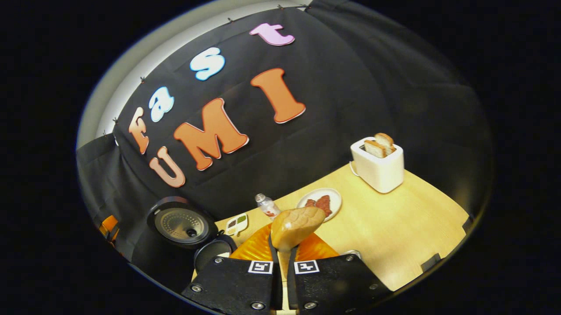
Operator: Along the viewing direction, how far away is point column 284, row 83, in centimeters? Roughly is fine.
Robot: 59 centimeters
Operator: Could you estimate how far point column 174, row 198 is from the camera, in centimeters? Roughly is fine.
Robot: 32 centimeters
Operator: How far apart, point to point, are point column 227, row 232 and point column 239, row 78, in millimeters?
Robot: 935 millimeters
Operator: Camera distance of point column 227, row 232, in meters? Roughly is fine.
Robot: 0.66 meters
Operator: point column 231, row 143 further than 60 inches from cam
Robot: no
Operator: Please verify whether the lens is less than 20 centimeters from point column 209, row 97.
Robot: no
